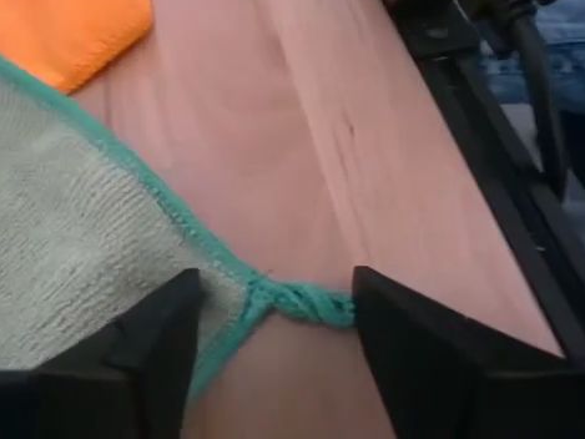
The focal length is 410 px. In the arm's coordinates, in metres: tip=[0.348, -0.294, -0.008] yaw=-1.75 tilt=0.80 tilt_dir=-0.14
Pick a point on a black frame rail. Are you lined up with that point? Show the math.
Black frame rail: pixel (488, 152)
Going straight down, the gripper lands at: (278, 288)
Gap right in the picture: about 0.062 m
Gap up in the picture: about 0.037 m
Picture right, in the arm's axes = (cos(yaw), sin(yaw)) = (cos(-1.75), sin(-1.75)) = (-0.178, -0.984)
Picture up, in the arm's axes = (-sin(yaw), cos(yaw)) = (0.984, -0.178)
Move = gap right * picture right + gap up * picture up = 0.062 * (-0.178, -0.984) + 0.037 * (0.984, -0.178) = (0.025, -0.068) m
New position = tip + move = (0.348, -0.294) + (0.025, -0.068) = (0.373, -0.362) m
Distance to move = sqrt(0.025^2 + (-0.068)^2) = 0.072 m
Lined up (within 0.02 m)? 0.072 >= 0.02, so no
